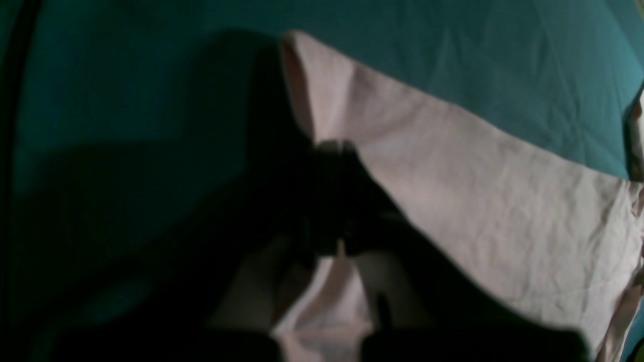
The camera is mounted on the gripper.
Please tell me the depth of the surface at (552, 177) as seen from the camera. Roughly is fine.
217 mm.

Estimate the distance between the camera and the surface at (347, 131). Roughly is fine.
123 mm.

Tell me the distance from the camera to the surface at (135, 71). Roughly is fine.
90 mm.

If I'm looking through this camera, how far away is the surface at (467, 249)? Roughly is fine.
174 mm.

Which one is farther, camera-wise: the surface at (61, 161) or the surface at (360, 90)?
The surface at (360, 90).

